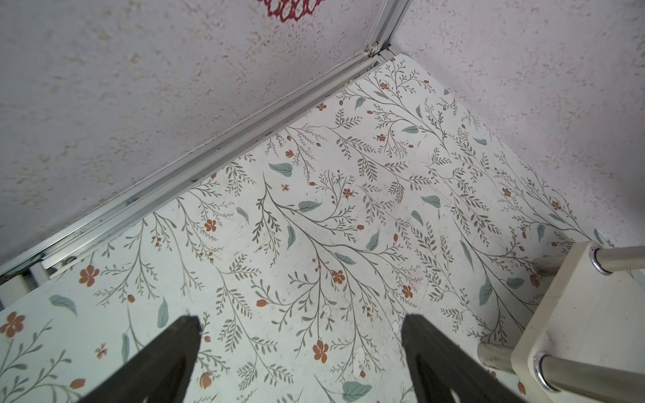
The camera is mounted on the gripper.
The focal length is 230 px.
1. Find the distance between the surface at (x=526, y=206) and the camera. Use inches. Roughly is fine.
14
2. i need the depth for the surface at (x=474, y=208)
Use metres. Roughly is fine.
0.34
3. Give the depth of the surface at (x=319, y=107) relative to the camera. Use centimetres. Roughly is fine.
36
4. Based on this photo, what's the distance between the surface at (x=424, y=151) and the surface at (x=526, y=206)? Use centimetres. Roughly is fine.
18
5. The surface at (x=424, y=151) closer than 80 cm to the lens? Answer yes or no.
yes
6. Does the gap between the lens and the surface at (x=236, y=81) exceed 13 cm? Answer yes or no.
yes
